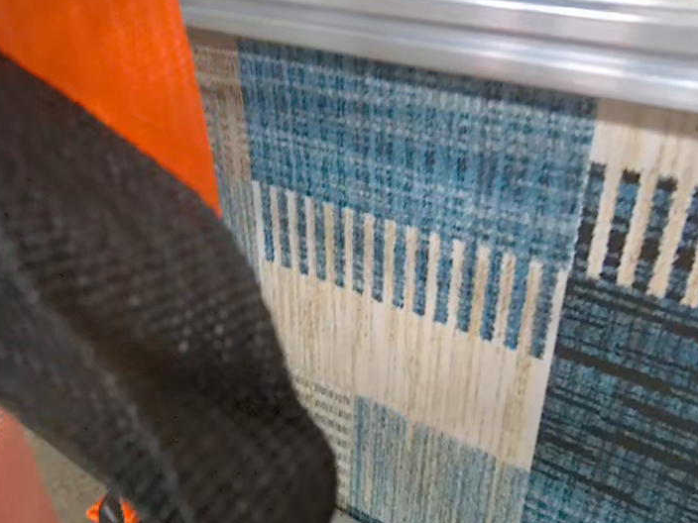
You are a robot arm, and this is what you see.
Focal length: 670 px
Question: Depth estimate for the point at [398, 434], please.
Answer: The range from the camera to the point at [398, 434] is 498 mm.

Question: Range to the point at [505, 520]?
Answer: The depth of the point at [505, 520] is 478 mm.

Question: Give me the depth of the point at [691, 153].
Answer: The distance from the camera to the point at [691, 153] is 315 mm.

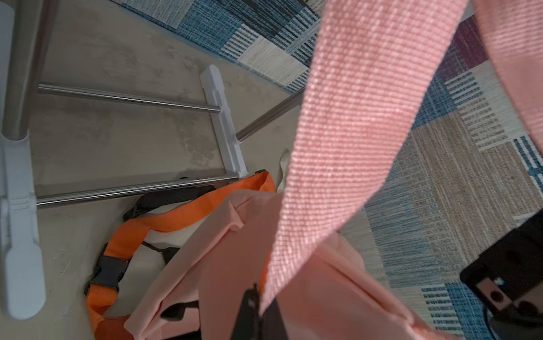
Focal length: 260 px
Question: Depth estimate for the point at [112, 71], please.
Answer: The range from the camera to the point at [112, 71] is 471 mm.

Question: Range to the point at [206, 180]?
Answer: The depth of the point at [206, 180] is 543 mm.

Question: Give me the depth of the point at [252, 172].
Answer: The distance from the camera to the point at [252, 172] is 672 mm.

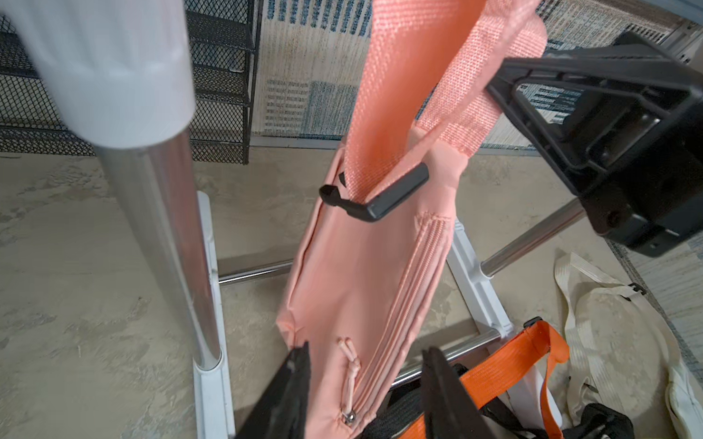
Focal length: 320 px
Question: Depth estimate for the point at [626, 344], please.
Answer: The range from the camera to the point at [626, 344] is 567 mm.

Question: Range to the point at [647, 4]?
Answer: The depth of the point at [647, 4] is 496 mm.

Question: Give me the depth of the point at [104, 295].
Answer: The distance from the camera to the point at [104, 295] is 380 mm.

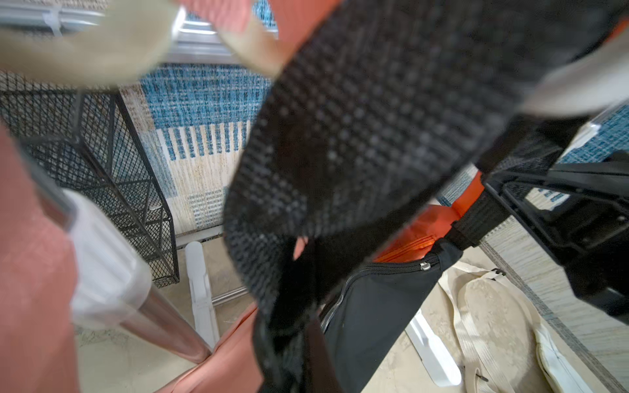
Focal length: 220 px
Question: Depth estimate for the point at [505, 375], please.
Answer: The range from the camera to the point at [505, 375] is 446 mm.

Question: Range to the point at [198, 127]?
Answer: The depth of the point at [198, 127] is 325 mm.

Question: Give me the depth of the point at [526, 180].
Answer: The distance from the camera to the point at [526, 180] is 159 mm.

